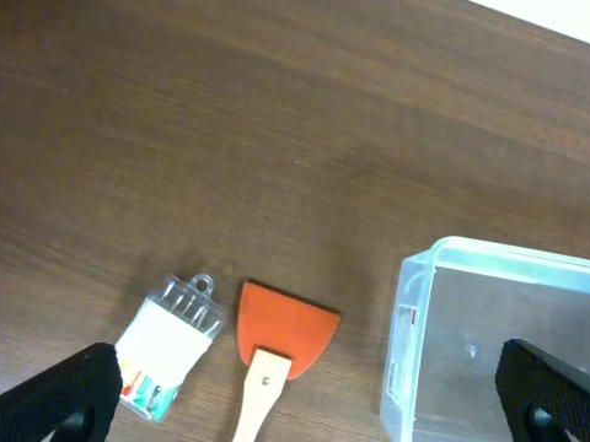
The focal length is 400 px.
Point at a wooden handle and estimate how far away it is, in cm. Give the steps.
Pixel: (266, 378)
Endpoints: (243, 393), (273, 404)
Size in the image = sqrt((273 - 243)^2 + (404 - 393)^2) = 32 px
Real size ≈ 2.8 cm
Distance from the camera = focal length * real size / size in the image = 400 * 2.8 / 32 = 35.0 cm
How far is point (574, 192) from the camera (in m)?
0.437
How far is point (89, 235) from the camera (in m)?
0.370
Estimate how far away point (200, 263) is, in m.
0.378
